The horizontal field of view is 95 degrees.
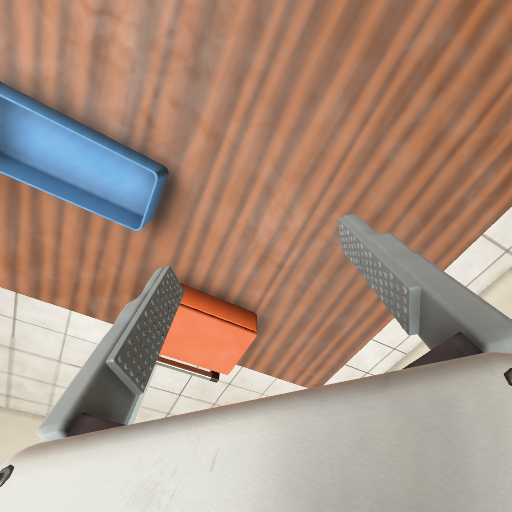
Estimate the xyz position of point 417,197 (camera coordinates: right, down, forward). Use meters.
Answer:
(0.251, -0.091, 0.364)

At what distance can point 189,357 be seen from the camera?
438mm

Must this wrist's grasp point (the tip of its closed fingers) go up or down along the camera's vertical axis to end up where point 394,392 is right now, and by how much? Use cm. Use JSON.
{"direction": "down", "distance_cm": 2.1}

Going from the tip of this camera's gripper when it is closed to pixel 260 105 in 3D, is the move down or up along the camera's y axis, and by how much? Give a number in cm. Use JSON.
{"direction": "up", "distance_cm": 19.5}

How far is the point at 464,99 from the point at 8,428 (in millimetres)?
3107

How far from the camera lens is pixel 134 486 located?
0.038 m

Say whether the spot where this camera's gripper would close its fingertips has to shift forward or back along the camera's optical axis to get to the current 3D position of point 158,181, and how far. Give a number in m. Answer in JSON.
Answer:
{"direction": "forward", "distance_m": 0.153}

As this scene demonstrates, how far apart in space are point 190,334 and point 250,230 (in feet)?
0.688

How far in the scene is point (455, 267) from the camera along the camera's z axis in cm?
138.0

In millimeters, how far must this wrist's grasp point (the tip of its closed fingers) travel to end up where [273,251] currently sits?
258

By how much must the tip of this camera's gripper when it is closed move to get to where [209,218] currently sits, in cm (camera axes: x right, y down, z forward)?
(-7.3, -6.1, 22.5)

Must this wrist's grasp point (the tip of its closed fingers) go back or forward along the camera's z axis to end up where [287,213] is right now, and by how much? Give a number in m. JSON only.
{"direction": "forward", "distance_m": 0.225}

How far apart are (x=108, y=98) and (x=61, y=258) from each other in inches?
10.64

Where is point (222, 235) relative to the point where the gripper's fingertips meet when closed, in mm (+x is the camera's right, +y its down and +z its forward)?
(-55, -35, 240)

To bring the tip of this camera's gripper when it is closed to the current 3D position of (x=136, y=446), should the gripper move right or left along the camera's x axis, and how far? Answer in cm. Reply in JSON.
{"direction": "left", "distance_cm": 2.2}

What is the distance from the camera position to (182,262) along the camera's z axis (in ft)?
1.339

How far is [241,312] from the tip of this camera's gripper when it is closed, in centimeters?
31.4

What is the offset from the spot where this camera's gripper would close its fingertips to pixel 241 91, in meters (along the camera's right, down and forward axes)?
(-0.018, -0.208, 0.148)

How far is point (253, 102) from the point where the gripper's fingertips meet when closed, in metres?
0.251

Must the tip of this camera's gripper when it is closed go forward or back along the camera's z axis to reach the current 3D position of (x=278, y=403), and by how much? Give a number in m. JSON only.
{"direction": "back", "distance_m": 0.103}
